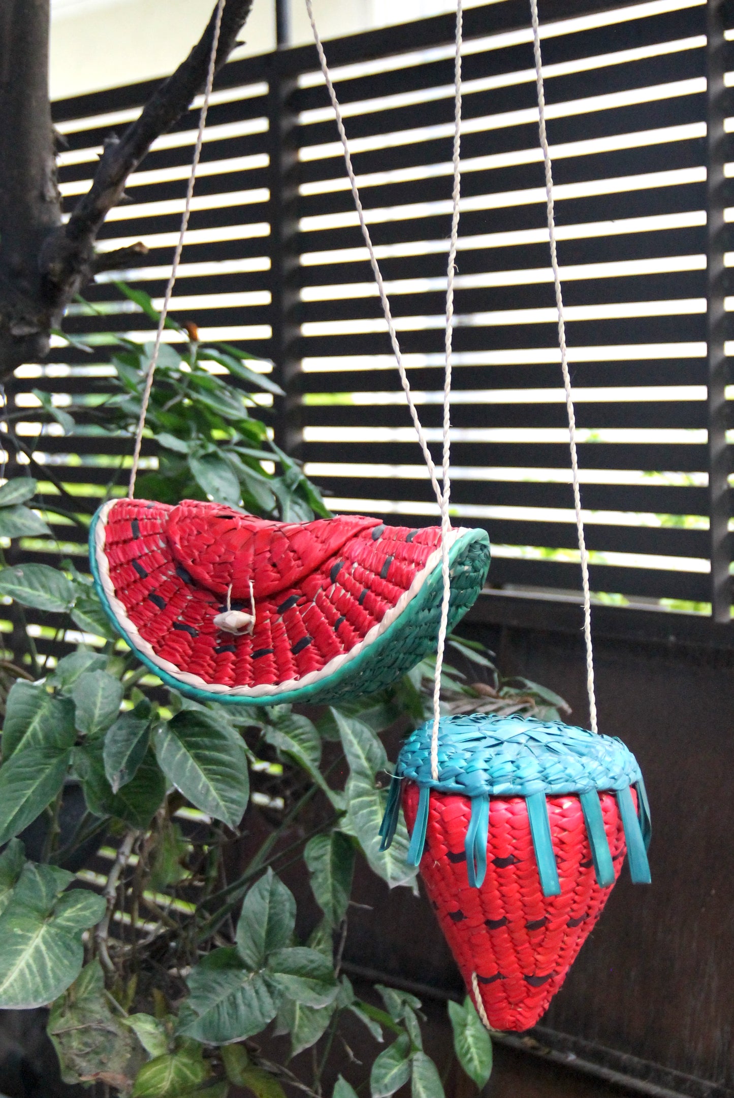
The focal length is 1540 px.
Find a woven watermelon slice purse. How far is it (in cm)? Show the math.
Pixel: (277, 597)
Opposite edges: (96, 584), (468, 607)
Span in the image = sqrt((468 - 96)^2 + (607 - 584)^2) = 373 px
Actual span: about 23.0 cm
Distance = focal length * actual span / span in the image = 1540 * 23.0 / 373 = 95.0 cm
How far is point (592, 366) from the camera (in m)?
1.424
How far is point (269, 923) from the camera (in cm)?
114.6
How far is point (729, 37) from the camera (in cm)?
132.3
